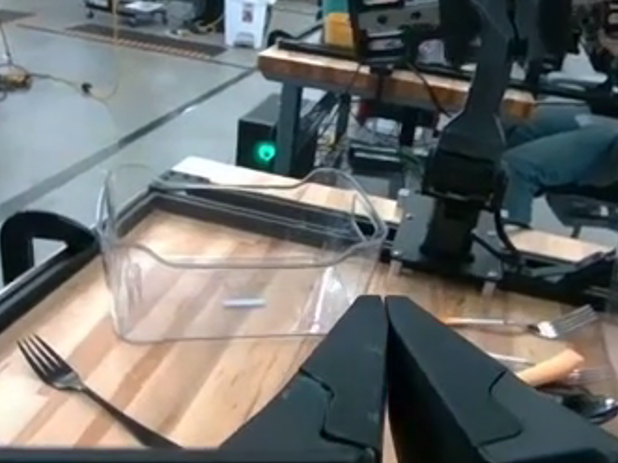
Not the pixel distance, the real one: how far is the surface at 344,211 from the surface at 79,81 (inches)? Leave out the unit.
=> 160.3
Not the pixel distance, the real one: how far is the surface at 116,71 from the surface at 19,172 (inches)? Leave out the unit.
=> 76.3
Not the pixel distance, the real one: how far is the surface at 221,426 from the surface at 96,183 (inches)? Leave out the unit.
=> 104.6
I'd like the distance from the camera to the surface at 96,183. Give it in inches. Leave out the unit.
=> 115.1
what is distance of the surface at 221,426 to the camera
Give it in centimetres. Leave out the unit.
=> 47.1
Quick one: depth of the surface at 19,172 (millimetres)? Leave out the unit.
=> 2930
